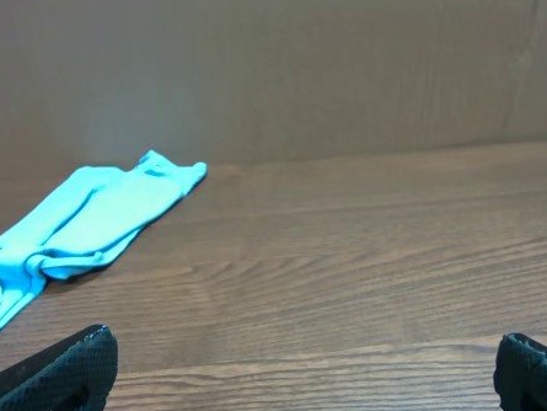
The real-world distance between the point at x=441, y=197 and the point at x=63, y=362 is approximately 47.0 cm.
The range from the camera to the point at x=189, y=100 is 56.8 cm.
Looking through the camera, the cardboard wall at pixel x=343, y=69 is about 54.5 cm away.
